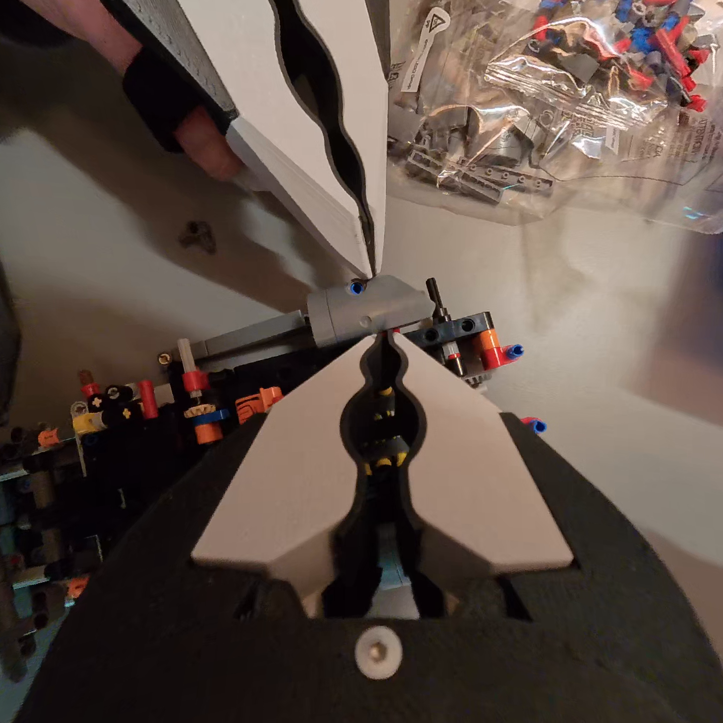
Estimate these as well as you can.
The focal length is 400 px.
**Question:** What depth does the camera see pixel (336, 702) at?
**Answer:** From the lens, pixel (336, 702) is about 4.4 centimeters away.

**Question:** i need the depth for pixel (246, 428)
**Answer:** From the viewpoint of this photo, pixel (246, 428) is 9.1 centimeters away.

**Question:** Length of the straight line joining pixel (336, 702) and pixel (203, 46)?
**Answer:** The Euclidean distance from pixel (336, 702) to pixel (203, 46) measures 14.6 centimeters.

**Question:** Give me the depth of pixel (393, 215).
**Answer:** The camera is separated from pixel (393, 215) by 20.2 centimeters.

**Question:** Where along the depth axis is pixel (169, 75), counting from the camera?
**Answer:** The distance between the lens and pixel (169, 75) is 13.6 centimeters.

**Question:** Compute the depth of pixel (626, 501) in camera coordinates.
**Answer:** Pixel (626, 501) lies at roughly 17.7 centimeters from the camera.

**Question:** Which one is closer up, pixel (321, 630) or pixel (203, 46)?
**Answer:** Of pixel (321, 630) and pixel (203, 46), the camera is closer to pixel (321, 630).

